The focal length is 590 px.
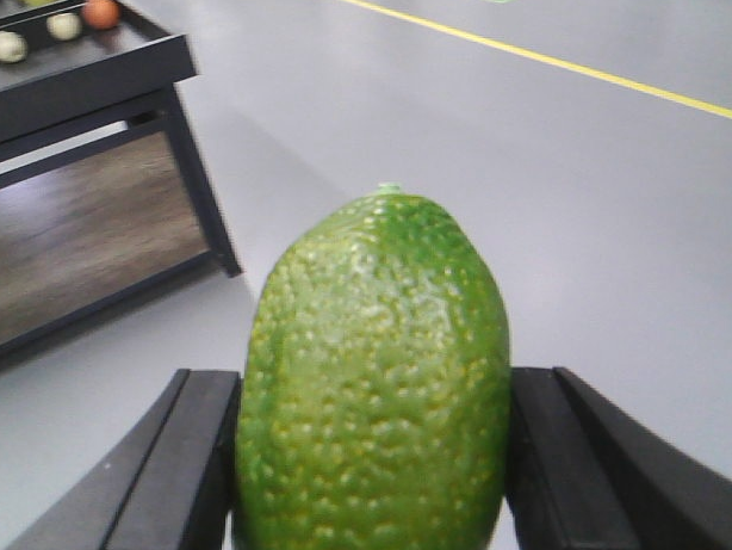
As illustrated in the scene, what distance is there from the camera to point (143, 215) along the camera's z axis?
1.523 metres

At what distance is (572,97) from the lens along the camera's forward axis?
2549 millimetres

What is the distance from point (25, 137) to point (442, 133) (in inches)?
64.25

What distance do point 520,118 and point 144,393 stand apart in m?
1.796

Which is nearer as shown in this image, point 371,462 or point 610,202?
point 371,462

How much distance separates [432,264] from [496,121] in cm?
252.1

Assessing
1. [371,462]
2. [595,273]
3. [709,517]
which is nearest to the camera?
[709,517]

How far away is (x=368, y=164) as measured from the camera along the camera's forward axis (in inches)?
92.28

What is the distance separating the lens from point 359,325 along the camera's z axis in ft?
0.329

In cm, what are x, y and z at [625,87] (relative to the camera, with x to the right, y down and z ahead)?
(112.2, -81.3, 254.5)

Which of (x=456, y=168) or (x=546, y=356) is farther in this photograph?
(x=456, y=168)

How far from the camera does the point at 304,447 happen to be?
98 millimetres

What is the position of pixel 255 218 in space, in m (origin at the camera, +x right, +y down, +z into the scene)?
(-0.403, -0.205, 2.147)

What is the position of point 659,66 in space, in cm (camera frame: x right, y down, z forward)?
(132.7, -94.5, 265.5)

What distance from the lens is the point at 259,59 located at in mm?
3515

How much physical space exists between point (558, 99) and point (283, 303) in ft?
8.842

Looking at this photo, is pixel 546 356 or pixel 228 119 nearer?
pixel 546 356

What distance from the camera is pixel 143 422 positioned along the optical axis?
0.352 ft

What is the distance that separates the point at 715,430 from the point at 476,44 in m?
2.540

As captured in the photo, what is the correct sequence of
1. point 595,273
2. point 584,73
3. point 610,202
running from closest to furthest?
point 595,273
point 610,202
point 584,73

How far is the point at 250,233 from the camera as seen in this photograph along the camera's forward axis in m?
2.084

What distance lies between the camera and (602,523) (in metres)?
0.088

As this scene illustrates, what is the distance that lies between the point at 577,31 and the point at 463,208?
1.758 meters
